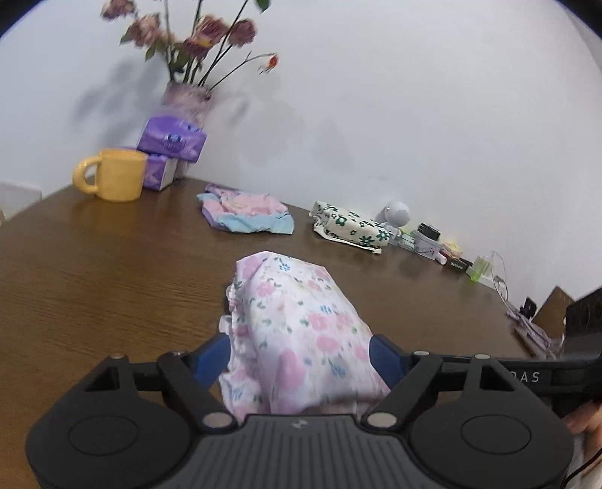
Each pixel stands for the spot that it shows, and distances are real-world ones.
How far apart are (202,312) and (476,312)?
0.62 metres

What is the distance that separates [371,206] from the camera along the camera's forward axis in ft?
2.82

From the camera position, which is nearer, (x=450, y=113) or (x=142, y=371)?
(x=142, y=371)

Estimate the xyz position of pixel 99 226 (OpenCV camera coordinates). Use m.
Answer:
(-0.277, -0.064, 0.311)

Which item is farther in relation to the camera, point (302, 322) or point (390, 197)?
point (390, 197)

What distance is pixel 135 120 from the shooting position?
59.8 centimetres

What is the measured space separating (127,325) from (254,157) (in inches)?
25.31

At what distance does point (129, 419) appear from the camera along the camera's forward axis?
51mm

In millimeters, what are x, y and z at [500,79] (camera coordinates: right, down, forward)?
(775, -750, 672)

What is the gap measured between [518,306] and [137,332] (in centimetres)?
176.7

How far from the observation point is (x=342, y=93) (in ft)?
2.21

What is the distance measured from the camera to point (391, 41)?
598 mm

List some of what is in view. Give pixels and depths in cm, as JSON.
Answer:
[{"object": "floral folded garment", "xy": [297, 331], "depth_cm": 19.6}, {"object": "folded pink-and-blue garment", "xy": [247, 213], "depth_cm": 50.3}, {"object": "brown wooden table", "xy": [105, 271], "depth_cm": 24.4}]

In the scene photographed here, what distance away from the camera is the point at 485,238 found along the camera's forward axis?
39.39 inches

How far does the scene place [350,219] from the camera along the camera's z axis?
617mm

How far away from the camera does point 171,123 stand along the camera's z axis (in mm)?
467

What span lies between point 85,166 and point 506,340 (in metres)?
0.89

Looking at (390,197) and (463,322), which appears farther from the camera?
(390,197)
